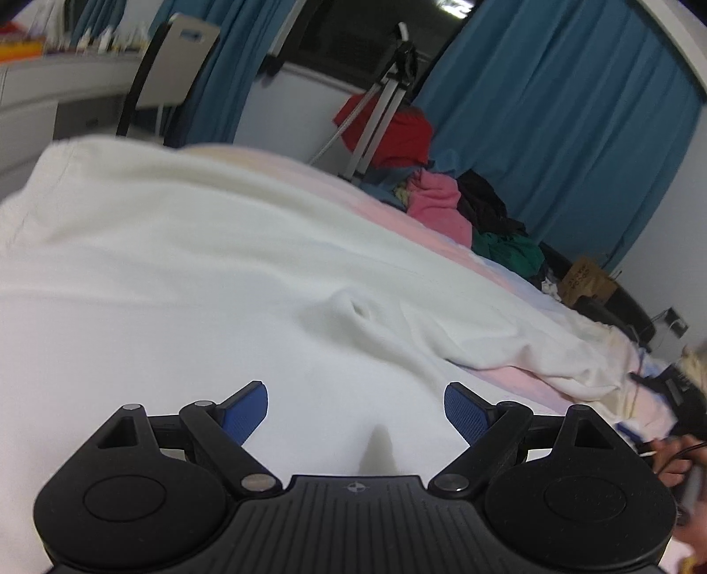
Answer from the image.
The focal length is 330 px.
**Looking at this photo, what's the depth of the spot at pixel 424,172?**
140 cm.

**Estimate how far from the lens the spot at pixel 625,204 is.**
147 cm.

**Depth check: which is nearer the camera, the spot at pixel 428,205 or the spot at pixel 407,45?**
The spot at pixel 407,45.

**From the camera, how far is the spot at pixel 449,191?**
143 cm.

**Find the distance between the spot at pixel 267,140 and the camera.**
159 cm.

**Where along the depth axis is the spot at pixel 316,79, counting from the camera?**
139 cm.

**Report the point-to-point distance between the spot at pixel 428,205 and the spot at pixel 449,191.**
16 cm.

